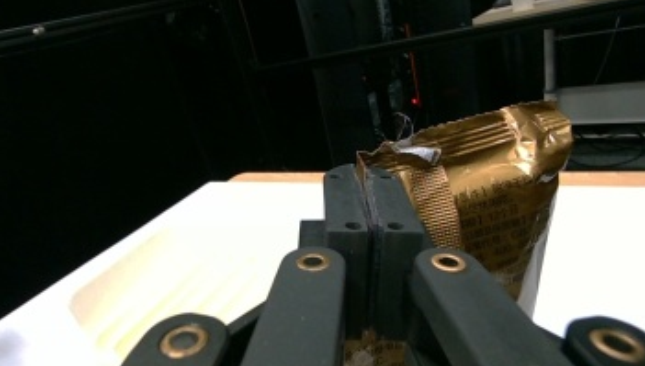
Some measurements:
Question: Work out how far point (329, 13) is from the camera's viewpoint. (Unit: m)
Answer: 1.55

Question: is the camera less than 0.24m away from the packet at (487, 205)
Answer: yes

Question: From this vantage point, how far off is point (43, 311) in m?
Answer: 0.52

